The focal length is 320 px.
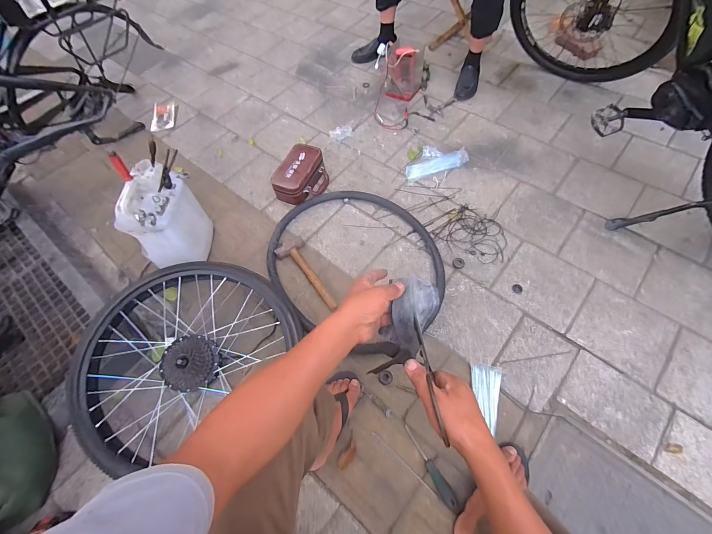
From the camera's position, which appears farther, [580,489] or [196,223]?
[196,223]

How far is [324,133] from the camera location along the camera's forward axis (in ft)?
4.728

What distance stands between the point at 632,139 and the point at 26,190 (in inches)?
100.25

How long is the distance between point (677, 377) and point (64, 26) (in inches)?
88.28

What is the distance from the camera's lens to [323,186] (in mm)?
1287

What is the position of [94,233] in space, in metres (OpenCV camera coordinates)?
(-1.053, -0.137, 1.275)

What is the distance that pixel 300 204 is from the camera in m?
1.244

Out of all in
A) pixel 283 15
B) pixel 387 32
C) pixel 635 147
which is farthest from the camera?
pixel 283 15

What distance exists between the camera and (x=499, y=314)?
0.999 meters

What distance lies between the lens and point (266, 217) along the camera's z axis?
1.224 m

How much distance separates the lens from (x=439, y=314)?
3.310ft

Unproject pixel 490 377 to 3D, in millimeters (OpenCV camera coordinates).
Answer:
(390, 319, 915)

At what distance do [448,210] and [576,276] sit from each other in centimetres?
46.8

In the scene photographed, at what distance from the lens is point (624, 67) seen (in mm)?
1280

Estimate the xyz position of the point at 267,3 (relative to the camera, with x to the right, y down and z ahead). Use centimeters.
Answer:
(-55.8, -167.2, 200.7)

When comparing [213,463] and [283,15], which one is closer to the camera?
[213,463]

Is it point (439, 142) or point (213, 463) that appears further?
point (439, 142)

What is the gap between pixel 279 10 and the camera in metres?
1.974

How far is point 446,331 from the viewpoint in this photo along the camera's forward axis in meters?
0.985

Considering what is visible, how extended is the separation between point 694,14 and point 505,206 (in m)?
0.659

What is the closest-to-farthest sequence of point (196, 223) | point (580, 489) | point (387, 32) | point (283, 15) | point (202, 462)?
point (202, 462)
point (580, 489)
point (196, 223)
point (387, 32)
point (283, 15)

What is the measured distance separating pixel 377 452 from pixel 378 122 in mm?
1300

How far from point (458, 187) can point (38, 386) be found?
63.19 inches
